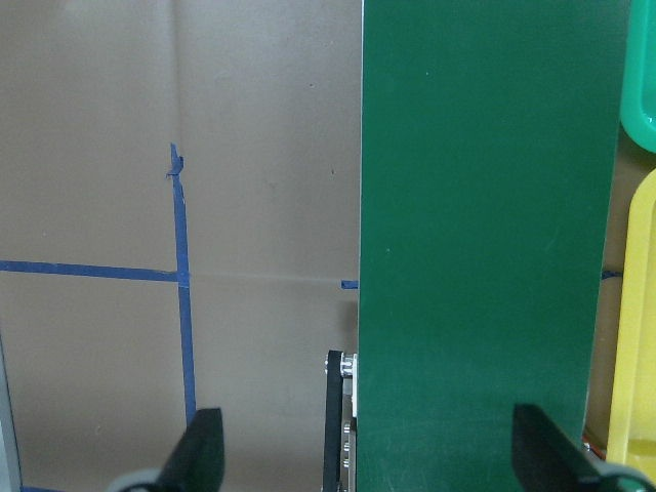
Please say whether the yellow tray @ (631,435) lies to the right of the robot's hand.
=> yes
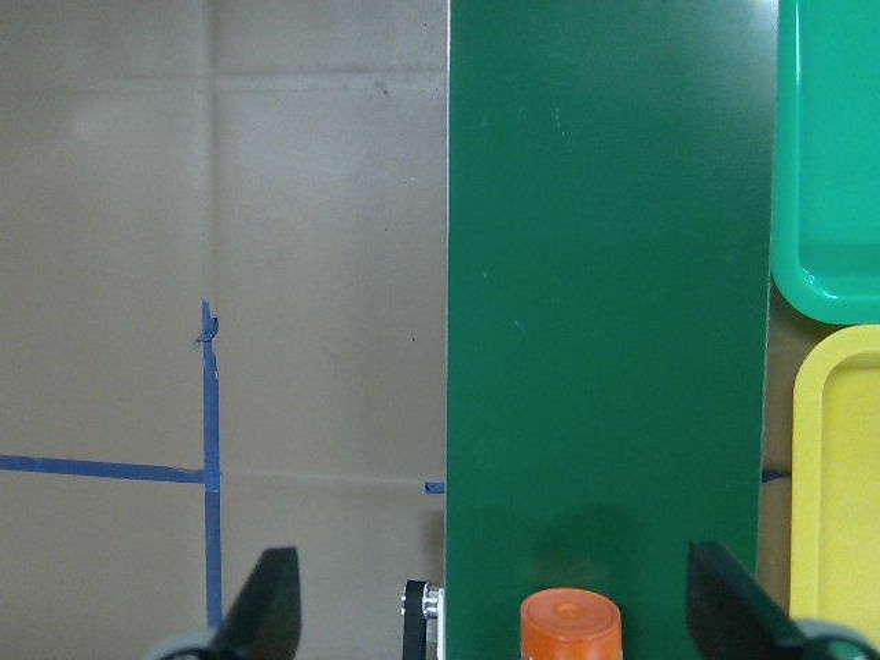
Please say whether the yellow tray @ (835,439) lies to the right of the robot's hand.
=> yes
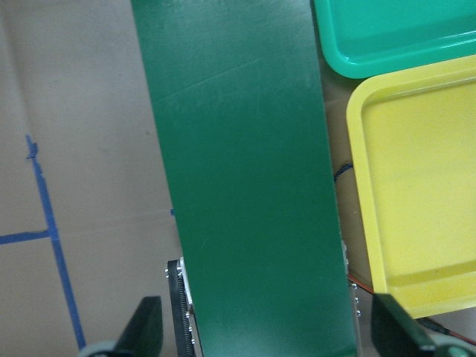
Please say whether the yellow tray @ (412,117) lies to the right of the robot's hand.
=> yes
